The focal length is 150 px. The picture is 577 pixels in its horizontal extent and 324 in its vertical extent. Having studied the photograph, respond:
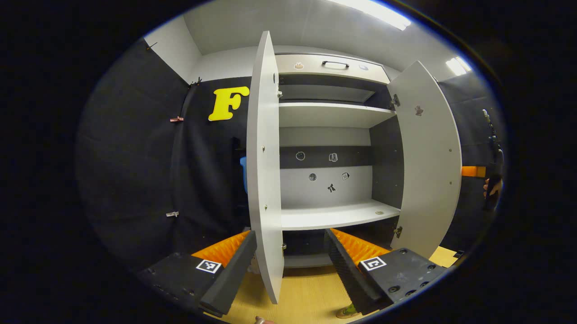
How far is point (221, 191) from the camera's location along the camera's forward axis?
2.523 ft

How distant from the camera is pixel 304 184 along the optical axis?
2.326ft

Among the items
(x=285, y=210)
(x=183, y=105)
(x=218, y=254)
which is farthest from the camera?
(x=183, y=105)

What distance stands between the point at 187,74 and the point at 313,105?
4.582 ft

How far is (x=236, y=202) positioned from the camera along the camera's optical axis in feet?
2.636

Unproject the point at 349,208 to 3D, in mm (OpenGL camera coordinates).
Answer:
(273, -227, -581)

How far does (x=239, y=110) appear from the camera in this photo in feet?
2.727

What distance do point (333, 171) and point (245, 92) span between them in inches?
31.56

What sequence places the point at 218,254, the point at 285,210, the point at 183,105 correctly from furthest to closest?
1. the point at 183,105
2. the point at 285,210
3. the point at 218,254

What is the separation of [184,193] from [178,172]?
14.6 centimetres

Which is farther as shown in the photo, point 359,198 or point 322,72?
point 359,198

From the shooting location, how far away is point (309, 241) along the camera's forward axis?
24.57 inches

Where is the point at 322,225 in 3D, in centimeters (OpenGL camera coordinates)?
(11.0, -22.8, -42.8)

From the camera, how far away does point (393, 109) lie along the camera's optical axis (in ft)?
1.432

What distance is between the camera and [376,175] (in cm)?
64.8

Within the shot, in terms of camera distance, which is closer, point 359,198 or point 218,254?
point 218,254

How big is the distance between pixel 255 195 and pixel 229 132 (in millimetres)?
774

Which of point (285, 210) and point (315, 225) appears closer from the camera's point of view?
point (315, 225)

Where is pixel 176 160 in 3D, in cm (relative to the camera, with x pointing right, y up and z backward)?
(-66.3, 2.6, -66.1)

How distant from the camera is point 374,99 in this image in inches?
22.30

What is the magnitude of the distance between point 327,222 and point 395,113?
1.819 ft

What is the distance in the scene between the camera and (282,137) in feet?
2.352

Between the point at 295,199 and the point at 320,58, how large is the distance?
0.769 metres
